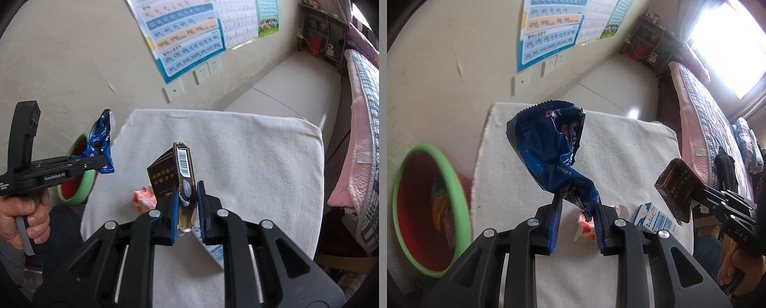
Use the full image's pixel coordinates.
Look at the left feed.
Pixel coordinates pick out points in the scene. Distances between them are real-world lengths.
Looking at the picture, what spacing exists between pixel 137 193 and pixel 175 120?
20.5 centimetres

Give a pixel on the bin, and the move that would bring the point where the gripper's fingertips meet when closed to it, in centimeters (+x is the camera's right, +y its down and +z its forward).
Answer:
(87, 185), offset (-26.7, 6.0, 18.1)

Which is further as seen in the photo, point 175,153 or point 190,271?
point 190,271

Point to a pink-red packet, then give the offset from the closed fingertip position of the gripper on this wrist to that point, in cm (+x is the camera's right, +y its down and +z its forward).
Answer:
(143, 198), offset (-8.4, 5.4, 11.8)

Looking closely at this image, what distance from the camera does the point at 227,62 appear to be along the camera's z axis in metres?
0.709

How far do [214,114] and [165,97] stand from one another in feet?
1.149

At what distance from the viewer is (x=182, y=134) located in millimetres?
341

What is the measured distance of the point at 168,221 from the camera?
74 mm

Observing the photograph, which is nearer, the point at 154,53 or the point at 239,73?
the point at 154,53

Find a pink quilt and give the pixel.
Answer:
(363, 122)

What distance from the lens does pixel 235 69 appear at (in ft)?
2.548

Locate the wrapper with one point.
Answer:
(100,142)

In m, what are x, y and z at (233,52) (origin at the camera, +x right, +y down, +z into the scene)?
(0.259, -0.550, 0.679)

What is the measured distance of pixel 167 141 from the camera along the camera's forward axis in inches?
13.47

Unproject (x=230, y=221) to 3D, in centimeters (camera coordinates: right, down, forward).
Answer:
(2.3, 3.9, 6.9)

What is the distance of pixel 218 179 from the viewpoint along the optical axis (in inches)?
10.48

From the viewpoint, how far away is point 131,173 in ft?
1.060

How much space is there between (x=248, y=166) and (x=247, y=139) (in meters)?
0.062

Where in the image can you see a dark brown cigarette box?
(173, 173)

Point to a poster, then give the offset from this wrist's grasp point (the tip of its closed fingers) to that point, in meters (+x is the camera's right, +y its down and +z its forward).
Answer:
[187,36], offset (-0.007, -0.502, 0.343)

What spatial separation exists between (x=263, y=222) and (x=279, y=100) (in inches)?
42.75

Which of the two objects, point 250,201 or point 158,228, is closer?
point 158,228

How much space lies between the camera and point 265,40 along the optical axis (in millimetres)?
764
